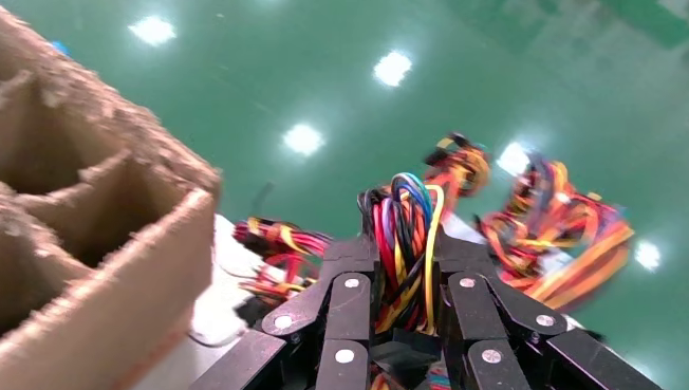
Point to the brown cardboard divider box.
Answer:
[77, 280]

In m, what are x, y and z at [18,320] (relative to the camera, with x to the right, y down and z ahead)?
(-0.258, 0.100, 0.371)

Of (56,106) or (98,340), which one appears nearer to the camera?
(98,340)

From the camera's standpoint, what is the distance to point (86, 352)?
0.31 meters

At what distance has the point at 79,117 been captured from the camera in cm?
37.5

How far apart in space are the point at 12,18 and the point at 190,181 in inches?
7.34

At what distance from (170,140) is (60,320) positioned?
0.471 feet

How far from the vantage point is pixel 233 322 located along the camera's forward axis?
1.803ft

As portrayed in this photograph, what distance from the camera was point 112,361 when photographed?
366 mm

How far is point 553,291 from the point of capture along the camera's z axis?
0.26 metres

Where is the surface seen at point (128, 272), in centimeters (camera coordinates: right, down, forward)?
(-13.3, 4.8, 28.8)

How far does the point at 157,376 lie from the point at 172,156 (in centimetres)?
27.9

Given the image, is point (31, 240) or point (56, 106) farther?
point (56, 106)

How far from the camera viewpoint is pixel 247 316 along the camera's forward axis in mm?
552

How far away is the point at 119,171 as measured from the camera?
1.157 feet

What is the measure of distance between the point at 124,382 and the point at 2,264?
199mm

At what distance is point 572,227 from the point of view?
30.3 cm
